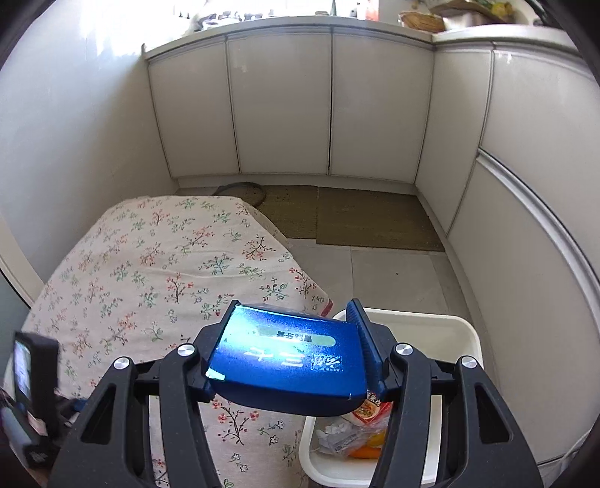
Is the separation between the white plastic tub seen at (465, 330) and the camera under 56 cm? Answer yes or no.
yes
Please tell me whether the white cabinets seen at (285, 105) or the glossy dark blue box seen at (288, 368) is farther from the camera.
the white cabinets
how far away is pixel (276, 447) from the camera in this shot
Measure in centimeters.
16.5 cm
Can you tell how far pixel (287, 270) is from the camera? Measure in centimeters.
34.8 cm
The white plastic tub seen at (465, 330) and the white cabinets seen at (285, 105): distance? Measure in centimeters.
89.8 cm
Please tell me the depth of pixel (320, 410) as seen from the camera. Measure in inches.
2.8 in
